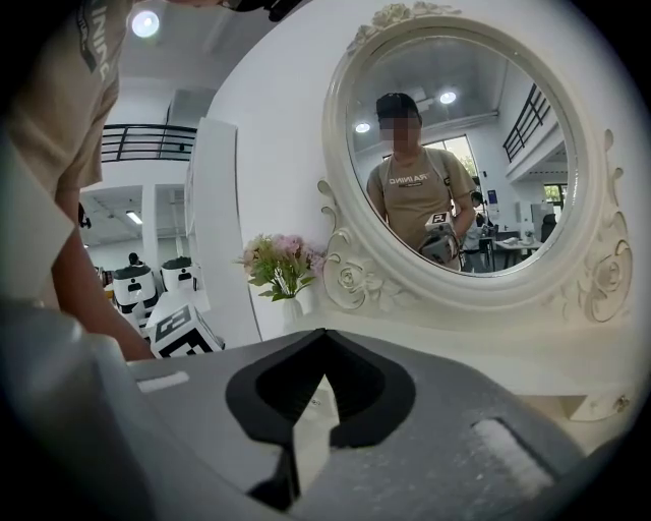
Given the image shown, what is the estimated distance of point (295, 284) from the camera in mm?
429

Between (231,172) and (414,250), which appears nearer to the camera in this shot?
(414,250)

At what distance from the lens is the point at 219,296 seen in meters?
0.720

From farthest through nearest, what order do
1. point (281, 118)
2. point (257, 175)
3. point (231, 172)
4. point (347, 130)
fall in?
point (231, 172), point (257, 175), point (281, 118), point (347, 130)

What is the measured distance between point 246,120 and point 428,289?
115.1 centimetres

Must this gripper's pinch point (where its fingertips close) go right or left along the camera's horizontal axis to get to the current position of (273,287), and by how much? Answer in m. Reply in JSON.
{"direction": "left", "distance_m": 0.137}

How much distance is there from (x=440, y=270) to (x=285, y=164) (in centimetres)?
54.5

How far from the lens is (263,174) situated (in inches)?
23.07

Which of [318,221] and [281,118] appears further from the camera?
[281,118]

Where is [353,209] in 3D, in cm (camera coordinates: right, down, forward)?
(5.4, -8.9, 28.7)

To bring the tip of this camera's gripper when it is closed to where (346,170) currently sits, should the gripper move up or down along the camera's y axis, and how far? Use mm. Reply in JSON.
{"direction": "up", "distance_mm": 225}

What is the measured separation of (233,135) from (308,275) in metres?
1.047

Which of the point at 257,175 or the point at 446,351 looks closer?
the point at 446,351

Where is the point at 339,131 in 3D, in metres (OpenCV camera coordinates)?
(0.030, -0.268, 0.281)

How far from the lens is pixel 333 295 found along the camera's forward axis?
367mm

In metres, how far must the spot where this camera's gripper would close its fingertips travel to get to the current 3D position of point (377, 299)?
0.224

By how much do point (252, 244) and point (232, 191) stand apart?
0.640 metres

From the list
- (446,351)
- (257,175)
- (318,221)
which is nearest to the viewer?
(446,351)

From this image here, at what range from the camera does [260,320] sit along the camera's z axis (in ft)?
2.723

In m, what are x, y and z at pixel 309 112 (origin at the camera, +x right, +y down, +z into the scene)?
(-0.049, -0.450, 0.381)

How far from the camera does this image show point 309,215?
44.0 centimetres

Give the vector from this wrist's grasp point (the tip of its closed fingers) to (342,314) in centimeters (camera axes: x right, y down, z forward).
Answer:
(4.7, 9.1, 24.9)

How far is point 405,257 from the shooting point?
0.791 ft

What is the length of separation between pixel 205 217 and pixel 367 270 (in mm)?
840

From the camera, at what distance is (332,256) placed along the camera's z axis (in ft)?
1.162

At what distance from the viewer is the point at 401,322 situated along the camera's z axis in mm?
270

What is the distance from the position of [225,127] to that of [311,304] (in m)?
1.160
